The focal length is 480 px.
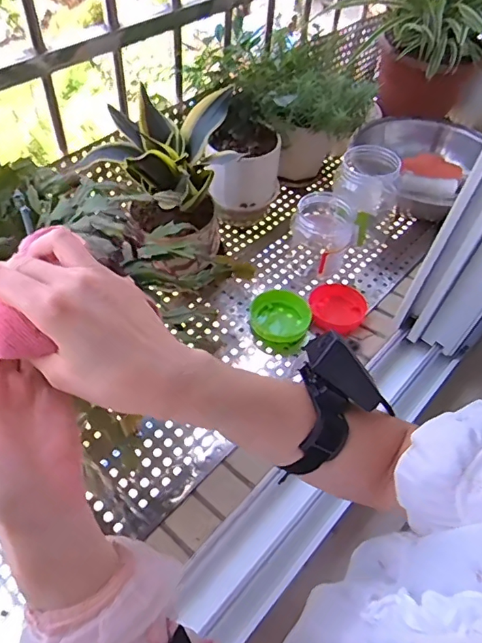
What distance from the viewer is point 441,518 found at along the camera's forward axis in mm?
342

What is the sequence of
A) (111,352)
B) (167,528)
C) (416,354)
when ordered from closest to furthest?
(111,352), (167,528), (416,354)

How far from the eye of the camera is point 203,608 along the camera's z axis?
1.469 ft

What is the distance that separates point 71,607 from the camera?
285mm

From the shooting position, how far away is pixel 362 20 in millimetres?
1056

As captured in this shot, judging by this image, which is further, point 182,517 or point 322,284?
point 322,284

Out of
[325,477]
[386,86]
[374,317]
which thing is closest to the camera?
[325,477]

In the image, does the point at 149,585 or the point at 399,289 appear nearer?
the point at 149,585

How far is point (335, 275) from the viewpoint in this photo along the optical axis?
0.81 meters

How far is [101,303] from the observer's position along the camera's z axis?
0.29m

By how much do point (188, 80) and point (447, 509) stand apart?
70.7 centimetres

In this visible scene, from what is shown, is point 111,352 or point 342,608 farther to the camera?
point 342,608

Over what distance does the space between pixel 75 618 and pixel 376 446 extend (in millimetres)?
254

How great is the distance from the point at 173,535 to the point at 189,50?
682 mm

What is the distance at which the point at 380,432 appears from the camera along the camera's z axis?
40.8 centimetres

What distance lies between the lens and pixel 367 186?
74.9 cm

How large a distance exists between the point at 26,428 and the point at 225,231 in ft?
2.05

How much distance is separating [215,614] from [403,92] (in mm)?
1086

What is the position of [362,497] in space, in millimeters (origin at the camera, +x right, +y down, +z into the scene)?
(104, 151, 414)

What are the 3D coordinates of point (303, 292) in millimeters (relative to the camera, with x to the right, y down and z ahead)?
(103, -48, 798)

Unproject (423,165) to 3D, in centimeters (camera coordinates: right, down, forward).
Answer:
(35.2, -30.0, 93.1)

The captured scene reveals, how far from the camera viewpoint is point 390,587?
14.85 inches

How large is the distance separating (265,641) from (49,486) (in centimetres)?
36.5
